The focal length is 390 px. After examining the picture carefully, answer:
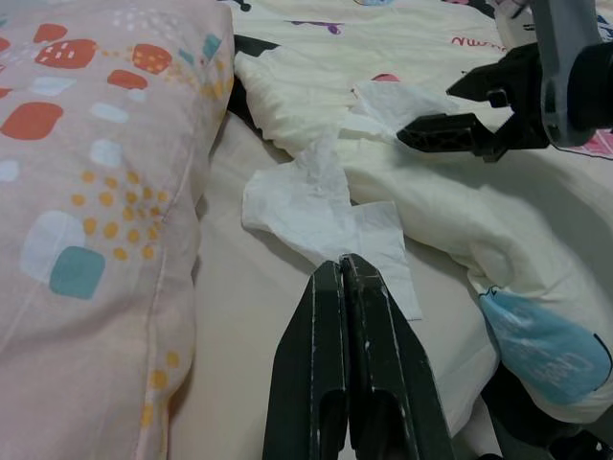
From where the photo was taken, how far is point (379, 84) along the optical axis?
0.363 meters

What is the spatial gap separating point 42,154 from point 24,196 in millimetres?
29

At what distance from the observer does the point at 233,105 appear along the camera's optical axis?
1.504 feet

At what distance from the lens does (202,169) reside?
0.306 meters

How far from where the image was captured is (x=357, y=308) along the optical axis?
0.079 meters

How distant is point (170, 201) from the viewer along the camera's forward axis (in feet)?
0.813

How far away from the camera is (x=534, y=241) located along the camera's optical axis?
0.886ft

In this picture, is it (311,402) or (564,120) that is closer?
(311,402)

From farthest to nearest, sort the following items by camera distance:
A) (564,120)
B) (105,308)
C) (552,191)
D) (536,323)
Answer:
(552,191) → (536,323) → (564,120) → (105,308)

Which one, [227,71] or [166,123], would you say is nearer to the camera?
[166,123]

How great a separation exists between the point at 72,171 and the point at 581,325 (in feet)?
1.039

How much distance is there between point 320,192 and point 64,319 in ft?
0.682

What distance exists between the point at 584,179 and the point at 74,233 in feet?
1.160

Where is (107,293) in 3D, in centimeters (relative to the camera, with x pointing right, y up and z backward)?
(-9.9, -3.1, -19.4)

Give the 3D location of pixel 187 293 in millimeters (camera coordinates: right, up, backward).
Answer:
(-75, -39, -242)

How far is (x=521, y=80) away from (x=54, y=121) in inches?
10.99

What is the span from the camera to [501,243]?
0.884ft

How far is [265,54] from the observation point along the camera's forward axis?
46.3cm

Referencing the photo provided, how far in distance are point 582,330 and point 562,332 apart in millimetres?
12

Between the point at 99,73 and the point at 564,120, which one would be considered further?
the point at 99,73

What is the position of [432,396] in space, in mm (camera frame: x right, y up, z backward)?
(21, -28, -66)

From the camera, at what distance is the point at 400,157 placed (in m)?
0.323

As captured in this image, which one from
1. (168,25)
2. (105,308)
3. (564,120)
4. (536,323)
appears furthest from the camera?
(168,25)
